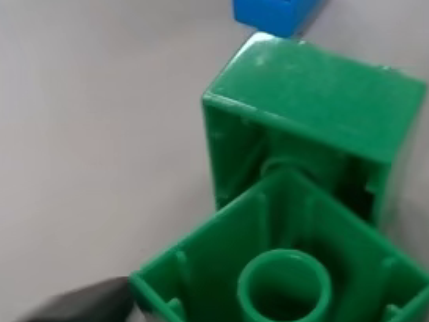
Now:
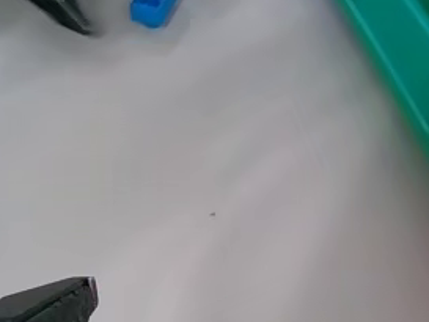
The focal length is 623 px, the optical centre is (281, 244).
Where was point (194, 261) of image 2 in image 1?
out of view
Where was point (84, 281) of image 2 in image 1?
on the gripper
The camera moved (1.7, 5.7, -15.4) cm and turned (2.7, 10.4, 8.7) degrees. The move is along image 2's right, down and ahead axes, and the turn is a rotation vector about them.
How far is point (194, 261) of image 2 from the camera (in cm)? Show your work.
Same point in image 1: out of view, so can't triangulate
Depth ≈ 23.1 cm
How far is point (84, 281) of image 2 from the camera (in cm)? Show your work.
Same point in image 1: it moves with the camera, so can't triangulate
Depth ≈ 9.9 cm
